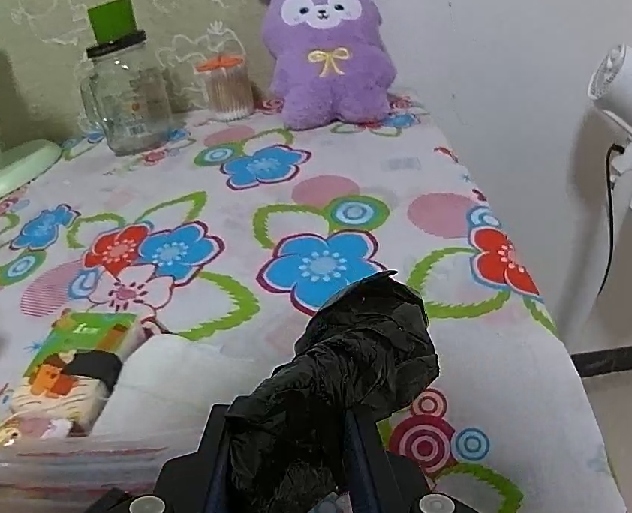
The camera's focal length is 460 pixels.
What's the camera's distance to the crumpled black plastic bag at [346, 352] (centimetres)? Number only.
12.2

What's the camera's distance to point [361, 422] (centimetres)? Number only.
10.7

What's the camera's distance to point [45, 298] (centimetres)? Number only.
29.5

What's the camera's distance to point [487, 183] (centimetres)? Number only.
69.6

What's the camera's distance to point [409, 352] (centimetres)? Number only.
13.1

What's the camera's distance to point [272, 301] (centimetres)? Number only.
26.4

